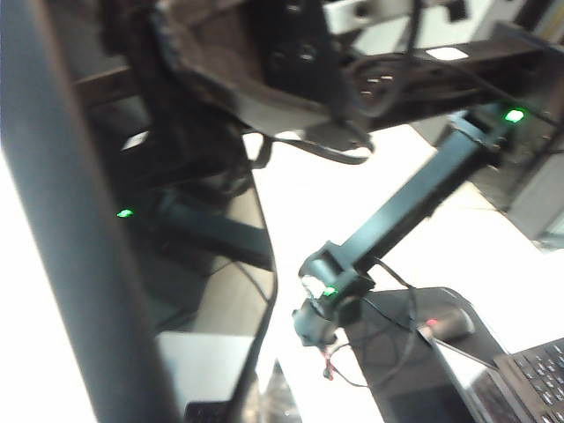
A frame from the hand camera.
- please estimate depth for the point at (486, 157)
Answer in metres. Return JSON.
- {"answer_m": 0.436}
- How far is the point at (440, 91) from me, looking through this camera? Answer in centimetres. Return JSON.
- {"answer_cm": 35.0}
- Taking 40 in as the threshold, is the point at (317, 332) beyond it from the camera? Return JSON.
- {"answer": false}
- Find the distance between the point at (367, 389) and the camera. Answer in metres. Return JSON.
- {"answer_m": 0.529}
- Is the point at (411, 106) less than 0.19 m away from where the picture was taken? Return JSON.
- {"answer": false}
